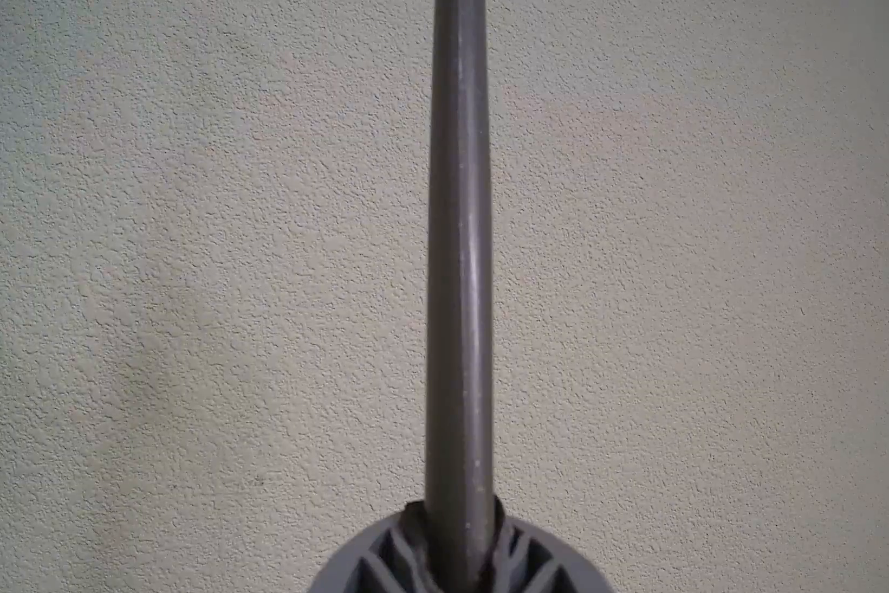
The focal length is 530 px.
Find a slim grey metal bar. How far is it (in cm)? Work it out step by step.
Position in the image: (456, 218)
Opposite edges: (428, 220), (492, 220)
Size in pixels = 492 - 428 = 64 px
Actual size ~ 1.4 cm
Distance from the camera = focal length * actual size / size in pixels = 530 * 1.4 / 64 = 11.6 cm
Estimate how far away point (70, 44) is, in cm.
23.9
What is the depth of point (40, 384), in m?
0.241
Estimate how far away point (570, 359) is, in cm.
33.9
